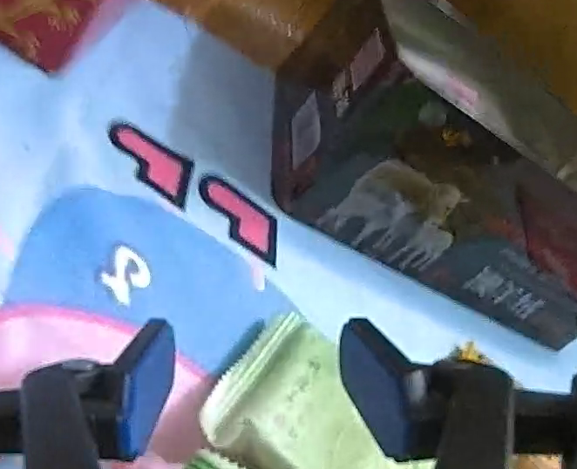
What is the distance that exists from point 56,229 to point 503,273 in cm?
20.5

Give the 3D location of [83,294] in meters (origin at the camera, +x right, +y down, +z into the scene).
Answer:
(-0.062, 0.019, 0.191)

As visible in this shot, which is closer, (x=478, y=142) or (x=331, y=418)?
(x=331, y=418)

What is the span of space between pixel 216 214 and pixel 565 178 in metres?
0.152

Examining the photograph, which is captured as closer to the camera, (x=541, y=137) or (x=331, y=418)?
(x=331, y=418)

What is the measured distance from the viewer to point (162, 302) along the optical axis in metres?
0.208

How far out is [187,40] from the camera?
0.311m

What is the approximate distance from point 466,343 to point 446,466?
0.758 ft

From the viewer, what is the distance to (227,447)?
177 mm

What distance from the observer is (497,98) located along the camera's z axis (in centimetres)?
28.1

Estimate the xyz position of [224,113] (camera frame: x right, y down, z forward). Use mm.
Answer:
(-29, -55, 294)

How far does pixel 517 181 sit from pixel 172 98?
15.3 centimetres

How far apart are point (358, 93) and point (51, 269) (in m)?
0.132

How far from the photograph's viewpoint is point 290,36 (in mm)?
354

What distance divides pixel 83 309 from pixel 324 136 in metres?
0.121

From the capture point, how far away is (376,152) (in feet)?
0.827

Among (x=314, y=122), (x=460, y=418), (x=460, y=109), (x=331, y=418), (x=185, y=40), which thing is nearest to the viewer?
(x=460, y=418)

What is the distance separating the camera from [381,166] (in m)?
0.257

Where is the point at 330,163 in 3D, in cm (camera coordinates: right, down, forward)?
(1.7, -2.8, 25.6)

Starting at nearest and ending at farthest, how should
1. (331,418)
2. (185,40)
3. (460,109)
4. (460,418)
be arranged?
(460,418)
(331,418)
(460,109)
(185,40)

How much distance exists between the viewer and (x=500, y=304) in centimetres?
31.6

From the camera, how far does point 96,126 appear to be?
238mm

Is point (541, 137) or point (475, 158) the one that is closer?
point (475, 158)
